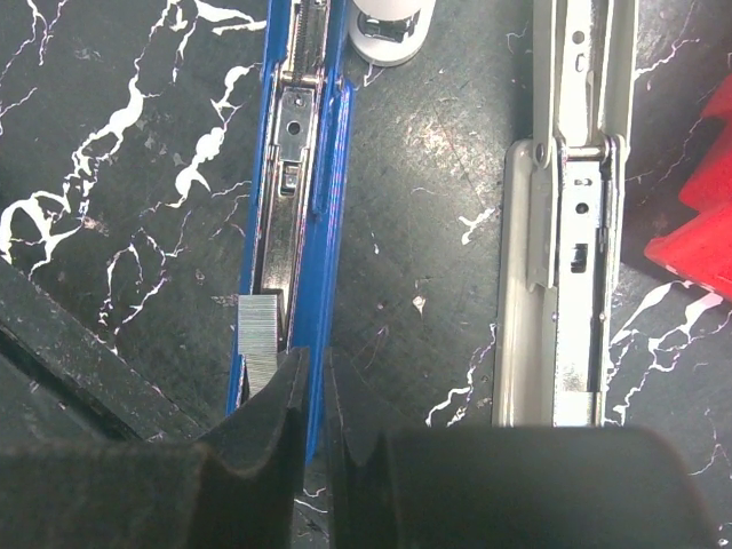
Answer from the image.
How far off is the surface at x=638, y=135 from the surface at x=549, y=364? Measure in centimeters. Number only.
8.4
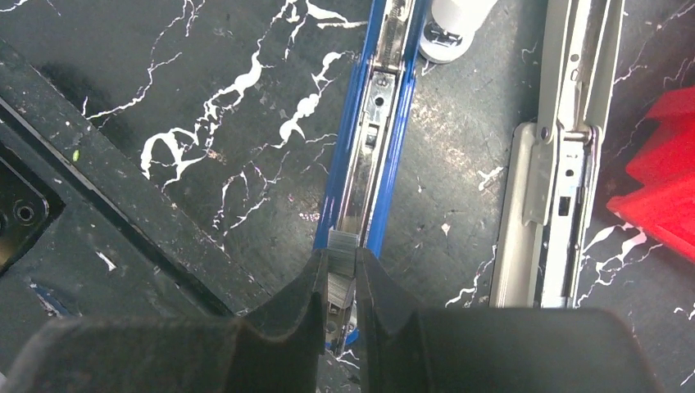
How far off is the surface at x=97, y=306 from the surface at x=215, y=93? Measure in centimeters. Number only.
14.6
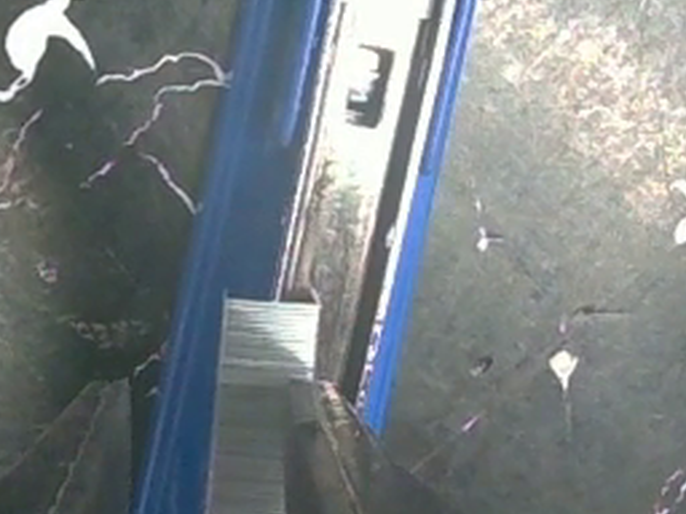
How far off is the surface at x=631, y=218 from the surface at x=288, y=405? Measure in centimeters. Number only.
7.5
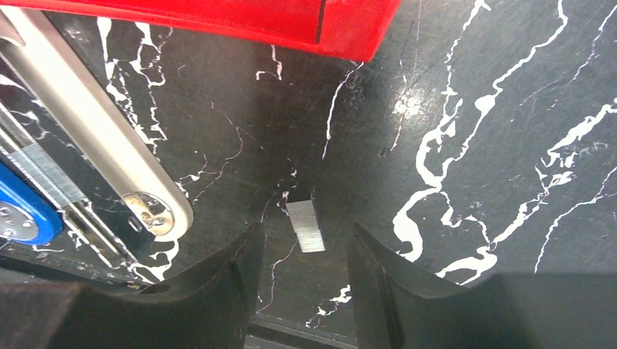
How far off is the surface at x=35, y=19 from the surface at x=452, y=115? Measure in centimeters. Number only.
16.0
